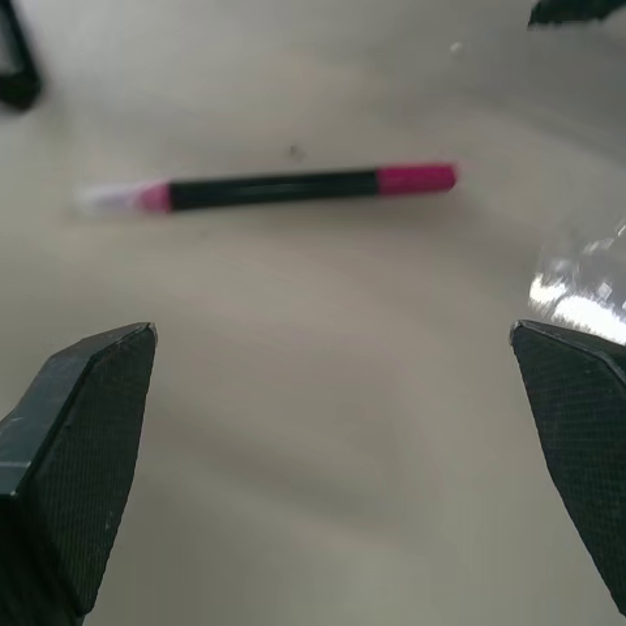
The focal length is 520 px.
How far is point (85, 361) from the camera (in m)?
0.073
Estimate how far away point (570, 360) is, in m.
0.081
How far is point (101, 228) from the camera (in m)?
0.179
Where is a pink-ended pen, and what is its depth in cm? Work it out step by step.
Location: (170, 196)
Edges: (81, 202), (456, 177)
Apparent size = sqrt((456 - 81)^2 + (202 - 177)^2) = 376 px
Real size: about 13.6 cm
Depth = focal length * real size / apparent size = 520 * 13.6 / 376 = 18.8 cm
